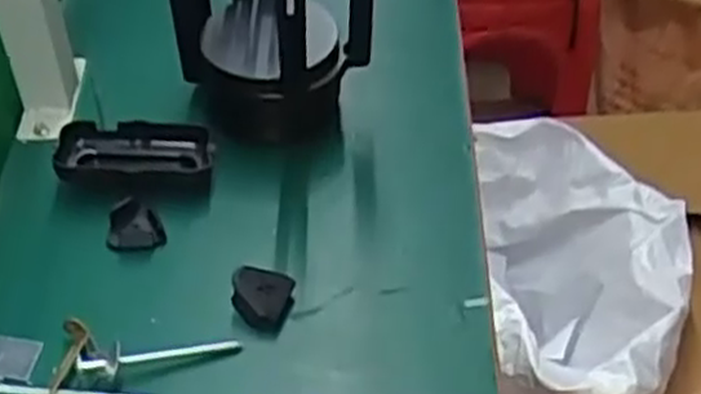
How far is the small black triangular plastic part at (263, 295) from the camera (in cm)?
57.6
